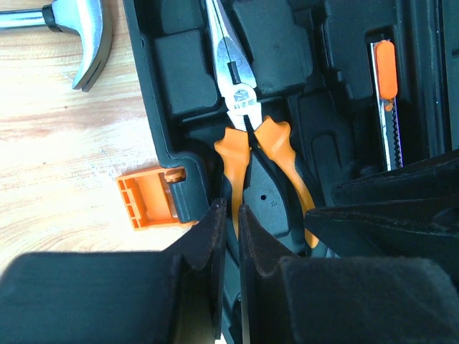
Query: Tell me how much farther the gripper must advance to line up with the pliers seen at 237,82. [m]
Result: approximately 0.042 m
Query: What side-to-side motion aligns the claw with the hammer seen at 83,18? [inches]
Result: 3.1 in to the left
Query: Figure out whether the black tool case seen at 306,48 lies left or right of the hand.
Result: right
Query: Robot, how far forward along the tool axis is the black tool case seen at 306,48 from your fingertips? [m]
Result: approximately 0.061 m
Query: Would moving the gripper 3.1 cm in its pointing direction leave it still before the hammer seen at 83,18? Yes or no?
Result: yes
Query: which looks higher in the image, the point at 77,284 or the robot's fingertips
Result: the robot's fingertips
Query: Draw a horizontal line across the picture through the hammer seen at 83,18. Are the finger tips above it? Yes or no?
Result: no
